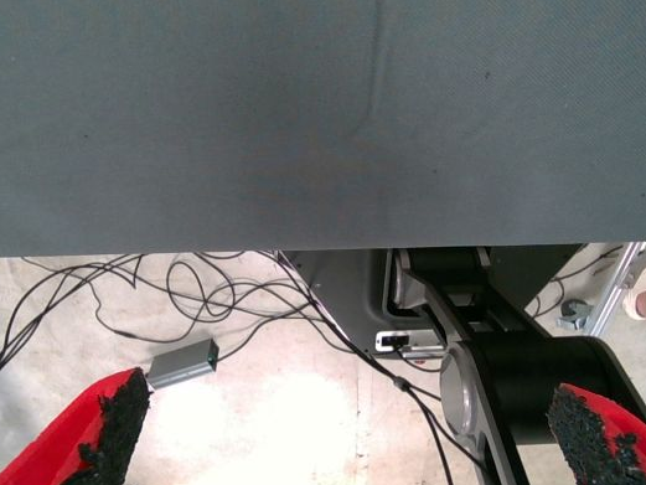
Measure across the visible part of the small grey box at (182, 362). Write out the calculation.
True size ≈ 9.4 cm
Opposite edges: (178, 349), (188, 379)
Size in the image = √((188 - 178)² + (379 - 349)²) = 32 px
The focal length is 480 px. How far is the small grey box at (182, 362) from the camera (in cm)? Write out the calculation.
Depth = focal length · true size / size in the image = 480 · 9.4 / 32 = 141.0 cm
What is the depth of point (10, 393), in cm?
146.8
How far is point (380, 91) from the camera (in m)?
0.201
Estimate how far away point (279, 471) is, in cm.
172.9
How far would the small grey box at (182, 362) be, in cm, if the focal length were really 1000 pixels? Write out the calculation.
Depth = focal length · true size / size in the image = 1000 · 9.4 / 32 = 293.8 cm
